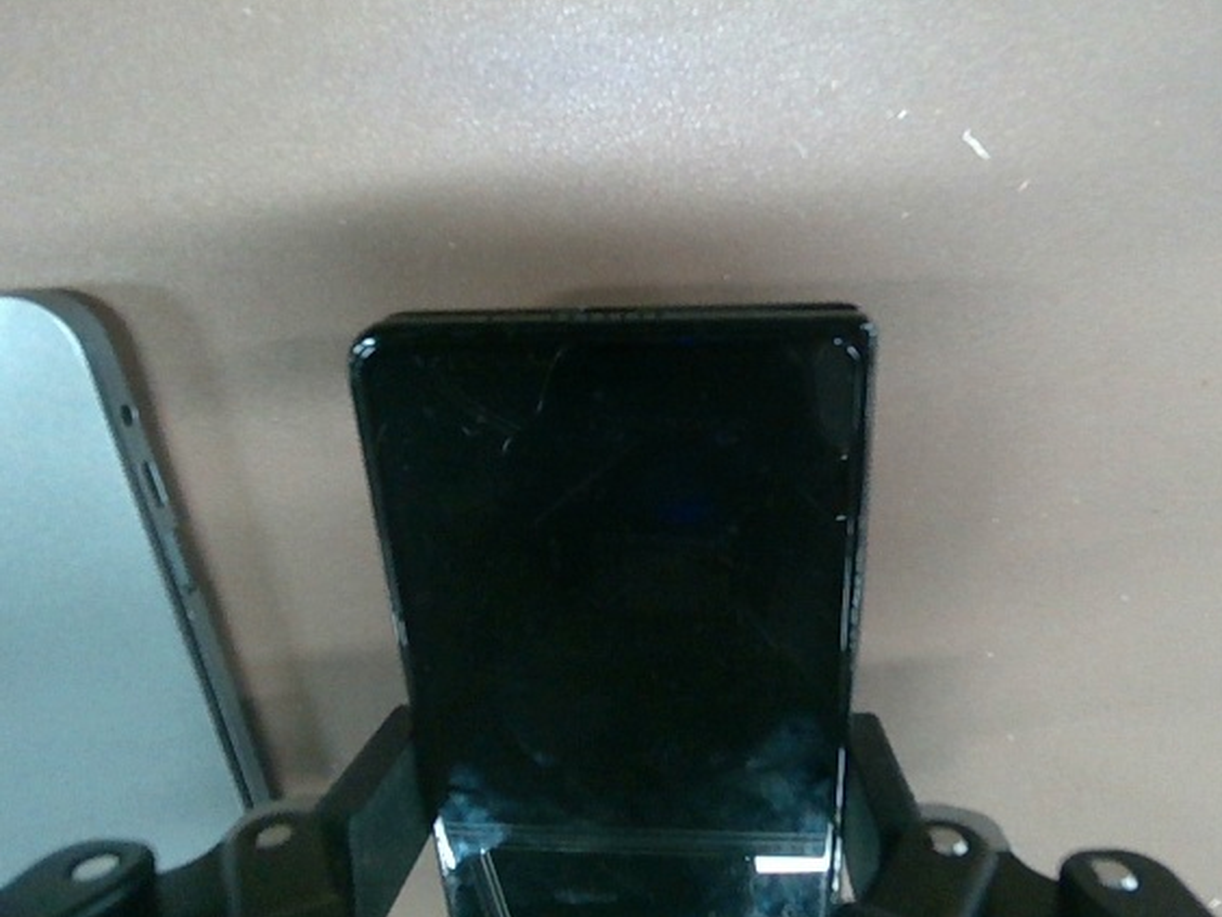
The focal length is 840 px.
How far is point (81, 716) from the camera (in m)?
0.151
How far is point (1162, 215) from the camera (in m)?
0.141
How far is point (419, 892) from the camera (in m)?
0.176
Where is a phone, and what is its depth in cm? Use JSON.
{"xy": [618, 491], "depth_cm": 12.0}
